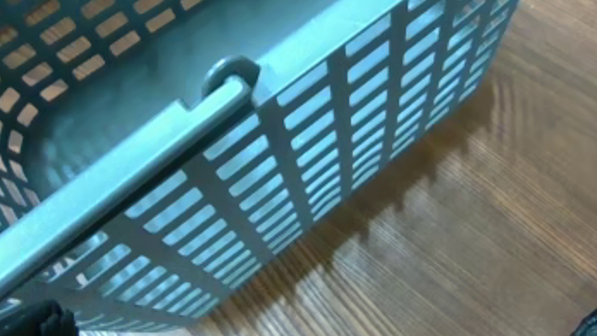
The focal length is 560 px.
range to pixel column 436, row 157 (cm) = 46
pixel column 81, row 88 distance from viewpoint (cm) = 49
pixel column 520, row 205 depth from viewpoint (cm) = 43
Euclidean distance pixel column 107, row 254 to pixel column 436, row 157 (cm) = 29
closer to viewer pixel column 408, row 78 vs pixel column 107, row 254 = pixel column 107, row 254
